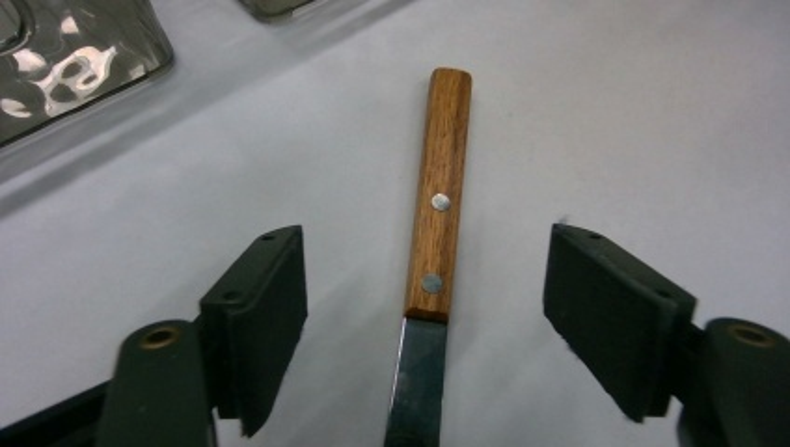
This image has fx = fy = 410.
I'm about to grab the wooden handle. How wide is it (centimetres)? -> About 1.4 cm
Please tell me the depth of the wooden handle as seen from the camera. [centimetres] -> About 12.6 cm
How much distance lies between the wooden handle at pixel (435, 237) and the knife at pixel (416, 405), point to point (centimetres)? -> About 4.8 cm
